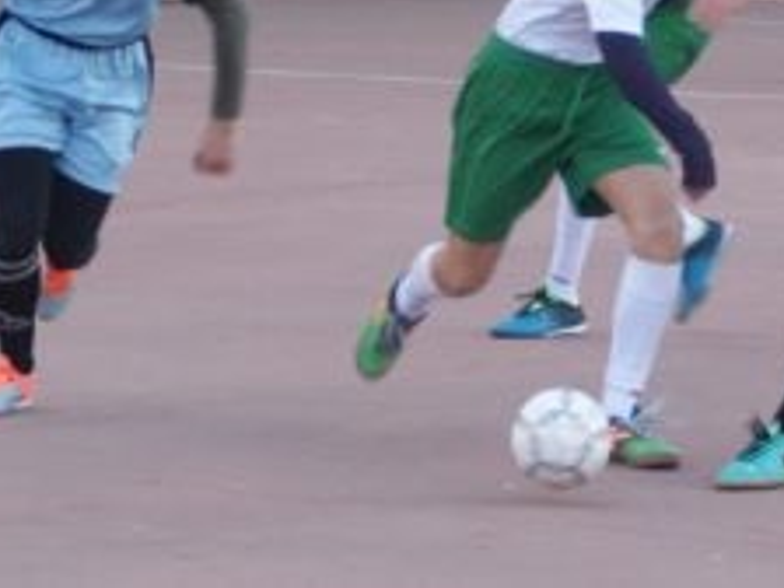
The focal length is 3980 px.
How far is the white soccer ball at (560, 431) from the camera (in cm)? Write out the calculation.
Edges: (508, 437), (611, 437)
Actual size ~ 21.9 cm
Size in the image = 611 - 508 = 103 px
Distance = focal length * actual size / size in the image = 3980 * 21.9 / 103 = 846.2 cm
